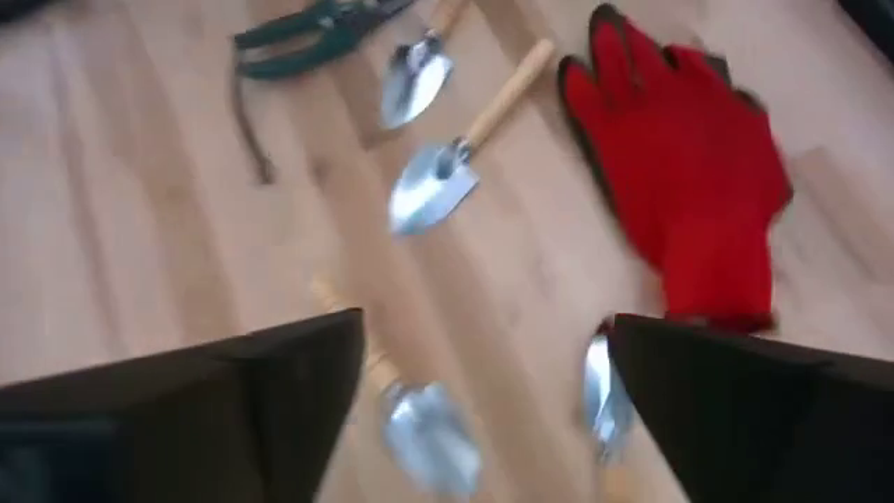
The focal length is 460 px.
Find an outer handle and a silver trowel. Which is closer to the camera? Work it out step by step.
Outer handle: at (535, 62), depth: about 33.3 cm
Silver trowel: at (429, 442), depth: about 28.8 cm
Depths: 28.8 < 33.3
Answer: silver trowel
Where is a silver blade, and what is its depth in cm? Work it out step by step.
Pixel: (439, 179)
Edge pixels: (390, 226), (463, 153)
Size in pixels = sqrt((463 - 390)^2 + (226 - 153)^2) = 103 px
Real size: about 7.5 cm
Distance = focal length * real size / size in pixels = 460 * 7.5 / 103 = 33.5 cm
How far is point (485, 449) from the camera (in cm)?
28.4
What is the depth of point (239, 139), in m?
0.365
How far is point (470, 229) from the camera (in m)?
0.321
